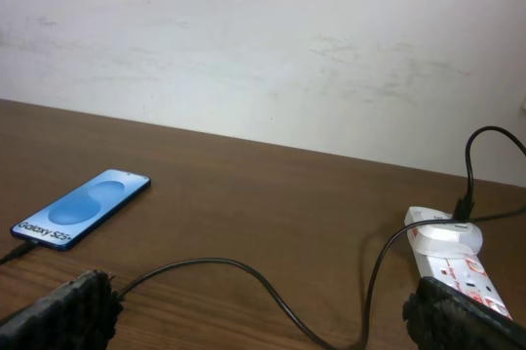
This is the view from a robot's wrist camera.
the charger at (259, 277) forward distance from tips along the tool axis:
17.9 centimetres
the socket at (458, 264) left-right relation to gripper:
right
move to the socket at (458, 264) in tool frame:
right 20.5 centimetres, down 15.6 centimetres, forward 19.5 centimetres
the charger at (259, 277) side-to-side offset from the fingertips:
left 0.7 centimetres
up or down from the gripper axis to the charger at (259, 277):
down
